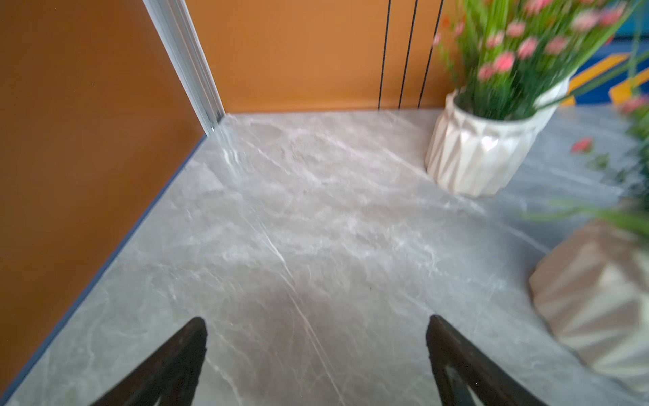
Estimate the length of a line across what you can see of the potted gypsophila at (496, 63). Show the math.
Actual span ≈ 10.6 cm
Opposite edges: (453, 32), (556, 107)
Span in the image = √((556 - 453)² + (107 - 32)²) = 127 px
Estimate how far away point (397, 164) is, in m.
0.304
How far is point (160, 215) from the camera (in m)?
0.281
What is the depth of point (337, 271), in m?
0.212
